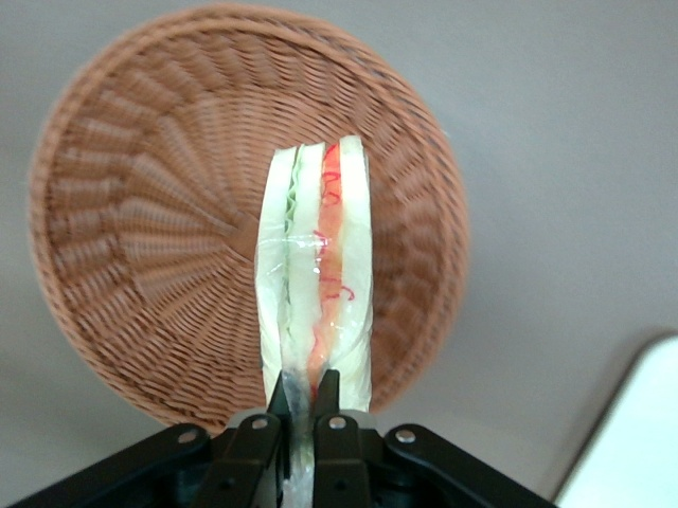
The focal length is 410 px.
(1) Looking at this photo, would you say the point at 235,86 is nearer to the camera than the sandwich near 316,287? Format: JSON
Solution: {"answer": false}
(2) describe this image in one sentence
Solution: A black gripper is at a plastic-wrapped sandwich above a round woven basket on a plain grey surface.
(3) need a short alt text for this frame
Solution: Gripper with wrapped sandwich over wicker basket
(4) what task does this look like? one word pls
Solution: Pick-and-place
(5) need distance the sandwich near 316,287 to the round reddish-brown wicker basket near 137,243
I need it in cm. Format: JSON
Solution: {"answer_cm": 21.3}
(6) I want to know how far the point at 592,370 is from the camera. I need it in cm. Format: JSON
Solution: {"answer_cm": 33.0}
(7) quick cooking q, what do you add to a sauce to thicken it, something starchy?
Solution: Cornstarch mixed with cold water
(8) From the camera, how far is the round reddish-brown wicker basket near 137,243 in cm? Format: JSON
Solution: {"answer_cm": 31.5}
